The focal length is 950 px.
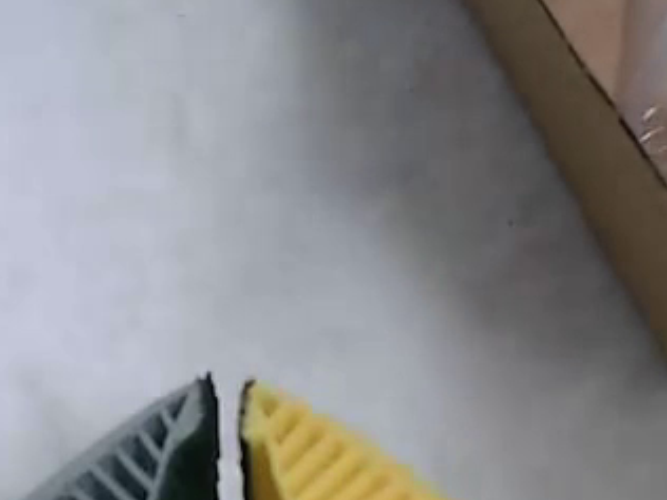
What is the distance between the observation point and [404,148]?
208mm

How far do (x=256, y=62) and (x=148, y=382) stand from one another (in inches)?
3.10

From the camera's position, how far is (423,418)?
183mm

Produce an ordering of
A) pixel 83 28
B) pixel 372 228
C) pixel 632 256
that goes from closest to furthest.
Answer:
pixel 632 256
pixel 372 228
pixel 83 28

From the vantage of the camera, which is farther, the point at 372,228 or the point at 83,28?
the point at 83,28

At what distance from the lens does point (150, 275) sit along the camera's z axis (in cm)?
20.3

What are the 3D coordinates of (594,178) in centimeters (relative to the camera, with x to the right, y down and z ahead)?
(4.7, -1.3, 17.6)

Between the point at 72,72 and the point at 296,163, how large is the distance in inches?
2.50

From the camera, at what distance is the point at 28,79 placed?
230 mm

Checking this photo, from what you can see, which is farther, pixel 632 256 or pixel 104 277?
pixel 104 277

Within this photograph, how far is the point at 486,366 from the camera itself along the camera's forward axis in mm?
185

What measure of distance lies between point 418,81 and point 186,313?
7.3 cm

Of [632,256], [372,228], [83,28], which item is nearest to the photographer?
[632,256]

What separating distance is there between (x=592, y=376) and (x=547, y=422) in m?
0.013

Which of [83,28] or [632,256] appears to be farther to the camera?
[83,28]

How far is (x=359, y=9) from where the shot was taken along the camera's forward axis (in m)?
0.225

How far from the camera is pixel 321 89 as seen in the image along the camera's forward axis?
21.5 centimetres

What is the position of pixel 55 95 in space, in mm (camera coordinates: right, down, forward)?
(-67, -37, 226)

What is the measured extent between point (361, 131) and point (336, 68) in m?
0.019

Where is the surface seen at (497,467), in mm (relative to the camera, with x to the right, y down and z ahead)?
(30, 40, 177)

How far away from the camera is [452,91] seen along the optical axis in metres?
0.210

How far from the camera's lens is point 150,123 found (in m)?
0.218

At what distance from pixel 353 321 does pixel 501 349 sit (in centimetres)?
2.9
